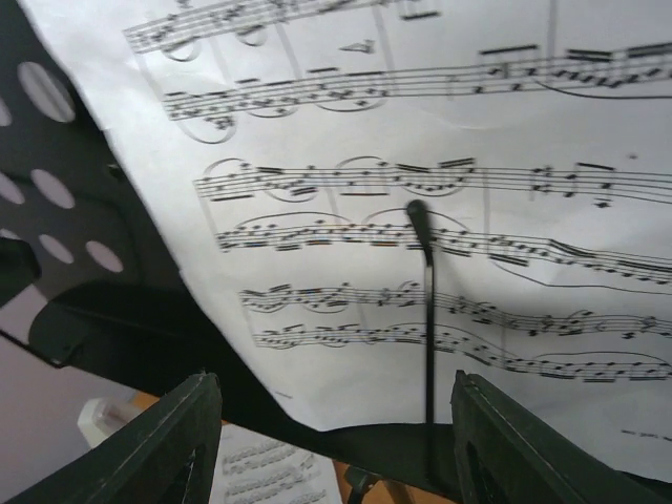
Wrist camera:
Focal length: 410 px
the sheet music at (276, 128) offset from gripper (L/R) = 1.7 cm to the left.
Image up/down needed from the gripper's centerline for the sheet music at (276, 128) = Up.
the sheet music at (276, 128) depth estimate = 11.4 cm.
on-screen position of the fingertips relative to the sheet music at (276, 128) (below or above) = Below.
